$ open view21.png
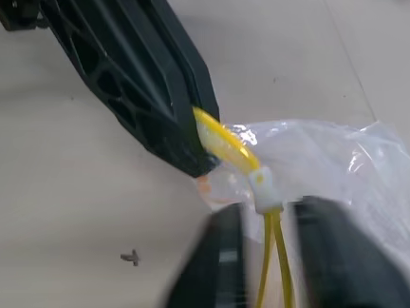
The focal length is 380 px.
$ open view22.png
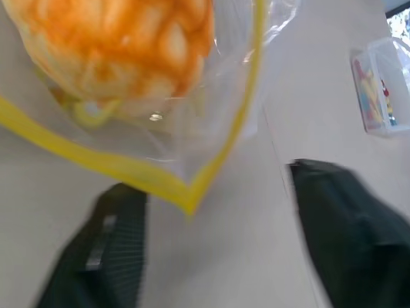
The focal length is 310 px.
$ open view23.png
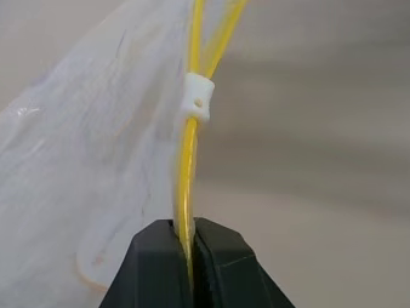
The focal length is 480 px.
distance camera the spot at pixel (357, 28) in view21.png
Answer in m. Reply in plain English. Relative to the camera, the spot at pixel (357, 28) in view21.png sits at a depth of 0.330 m.
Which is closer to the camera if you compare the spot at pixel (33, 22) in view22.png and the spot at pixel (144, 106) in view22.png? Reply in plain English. Of the spot at pixel (33, 22) in view22.png and the spot at pixel (144, 106) in view22.png, nearest the camera position is the spot at pixel (33, 22) in view22.png.
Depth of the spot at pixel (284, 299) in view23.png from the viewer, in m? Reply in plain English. The spot at pixel (284, 299) in view23.png sits 0.072 m from the camera.
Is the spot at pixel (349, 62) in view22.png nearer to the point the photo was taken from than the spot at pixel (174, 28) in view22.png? no
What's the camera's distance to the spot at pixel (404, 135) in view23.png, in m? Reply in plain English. By my estimate, the spot at pixel (404, 135) in view23.png is 0.192 m from the camera.
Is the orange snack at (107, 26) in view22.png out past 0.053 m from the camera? yes
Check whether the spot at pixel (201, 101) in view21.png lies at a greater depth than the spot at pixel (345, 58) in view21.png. no
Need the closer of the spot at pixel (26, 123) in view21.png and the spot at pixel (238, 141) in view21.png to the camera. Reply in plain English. From the camera's viewpoint, the closer of the spot at pixel (26, 123) in view21.png and the spot at pixel (238, 141) in view21.png is the spot at pixel (238, 141) in view21.png.
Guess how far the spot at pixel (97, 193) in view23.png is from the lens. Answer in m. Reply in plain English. The distance between the lens and the spot at pixel (97, 193) in view23.png is 0.195 m.
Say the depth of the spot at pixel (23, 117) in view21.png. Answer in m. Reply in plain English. The distance between the lens and the spot at pixel (23, 117) in view21.png is 0.168 m.
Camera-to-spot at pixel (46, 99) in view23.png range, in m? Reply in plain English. The range from the camera to the spot at pixel (46, 99) in view23.png is 0.267 m.
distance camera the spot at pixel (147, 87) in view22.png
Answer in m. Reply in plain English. In camera coordinates, the spot at pixel (147, 87) in view22.png has a depth of 0.104 m.
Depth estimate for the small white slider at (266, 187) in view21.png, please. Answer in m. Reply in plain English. The small white slider at (266, 187) in view21.png lies at roughly 0.092 m from the camera.
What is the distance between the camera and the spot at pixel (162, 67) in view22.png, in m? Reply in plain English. The distance from the camera to the spot at pixel (162, 67) in view22.png is 0.100 m.
